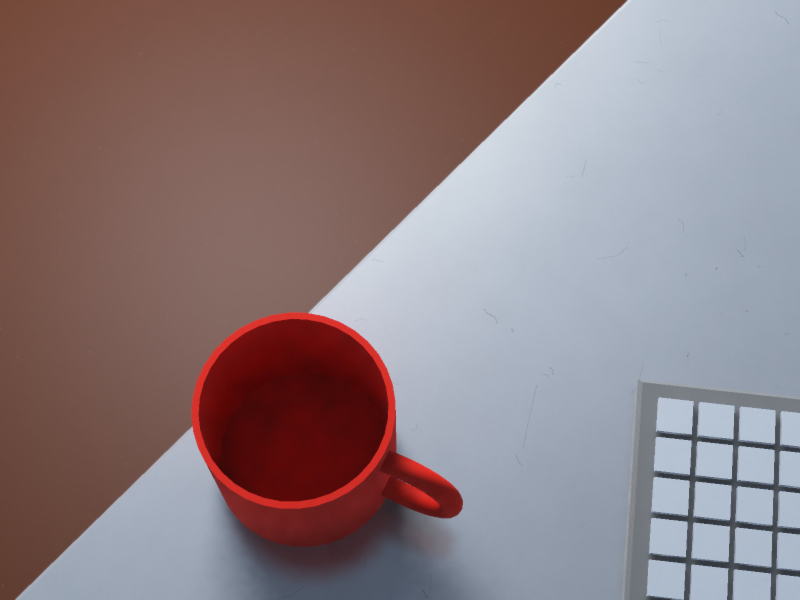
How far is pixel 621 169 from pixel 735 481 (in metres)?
0.17

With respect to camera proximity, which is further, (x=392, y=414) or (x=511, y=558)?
(x=511, y=558)

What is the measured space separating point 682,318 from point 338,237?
859mm

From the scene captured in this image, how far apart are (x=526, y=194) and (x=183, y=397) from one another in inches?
31.98

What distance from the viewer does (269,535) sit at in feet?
2.17

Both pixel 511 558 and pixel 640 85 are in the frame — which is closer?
pixel 511 558

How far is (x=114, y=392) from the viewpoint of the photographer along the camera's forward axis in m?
1.48

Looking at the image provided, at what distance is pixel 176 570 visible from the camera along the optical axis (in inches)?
26.34

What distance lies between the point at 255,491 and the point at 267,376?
54mm

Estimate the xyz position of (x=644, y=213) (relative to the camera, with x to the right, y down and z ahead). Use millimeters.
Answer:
(122, -43, 731)

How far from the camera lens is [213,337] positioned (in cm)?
150.4

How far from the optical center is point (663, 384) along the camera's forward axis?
685 millimetres

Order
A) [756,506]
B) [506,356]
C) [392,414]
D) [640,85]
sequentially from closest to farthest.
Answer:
[392,414] → [756,506] → [506,356] → [640,85]

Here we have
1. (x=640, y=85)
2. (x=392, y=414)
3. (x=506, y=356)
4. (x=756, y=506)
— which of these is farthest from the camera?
(x=640, y=85)

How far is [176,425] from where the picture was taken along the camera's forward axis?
147.1cm

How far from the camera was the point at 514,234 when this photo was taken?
2.386 ft

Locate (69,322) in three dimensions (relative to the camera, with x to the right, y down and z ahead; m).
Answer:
(-0.341, 0.023, 1.510)

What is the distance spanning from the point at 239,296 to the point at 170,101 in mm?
244

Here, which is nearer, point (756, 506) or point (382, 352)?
point (756, 506)

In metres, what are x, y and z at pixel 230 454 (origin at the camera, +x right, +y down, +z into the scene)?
(-0.079, 0.072, 0.684)

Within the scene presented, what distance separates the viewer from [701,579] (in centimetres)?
65.0

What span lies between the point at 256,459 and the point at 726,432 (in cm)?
21.8

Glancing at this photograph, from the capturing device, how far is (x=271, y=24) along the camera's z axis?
5.362 ft
